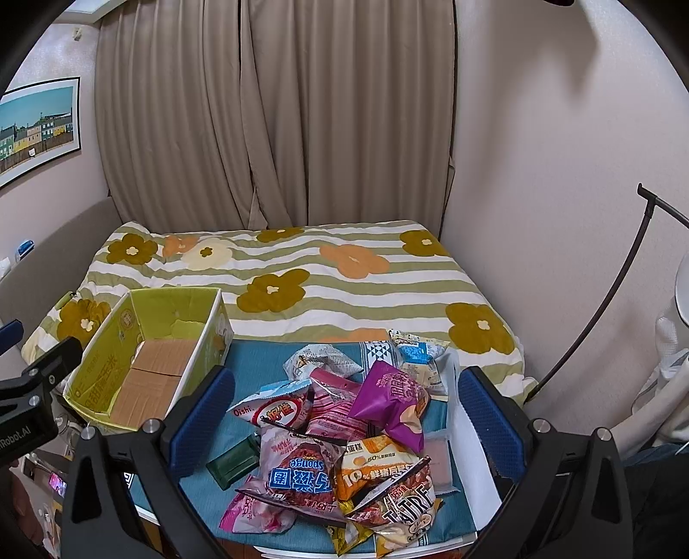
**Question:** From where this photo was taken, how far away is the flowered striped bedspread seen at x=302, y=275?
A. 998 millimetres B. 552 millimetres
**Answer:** A

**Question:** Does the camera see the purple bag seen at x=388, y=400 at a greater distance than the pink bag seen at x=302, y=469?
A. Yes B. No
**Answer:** A

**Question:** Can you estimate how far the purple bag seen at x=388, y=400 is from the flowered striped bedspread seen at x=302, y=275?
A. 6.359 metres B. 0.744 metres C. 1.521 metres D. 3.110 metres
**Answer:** B

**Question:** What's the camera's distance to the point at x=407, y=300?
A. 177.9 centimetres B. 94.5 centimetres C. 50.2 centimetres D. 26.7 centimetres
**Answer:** B

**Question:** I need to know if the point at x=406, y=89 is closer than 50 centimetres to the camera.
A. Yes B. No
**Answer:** B

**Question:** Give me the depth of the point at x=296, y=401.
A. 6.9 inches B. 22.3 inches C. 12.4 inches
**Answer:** C

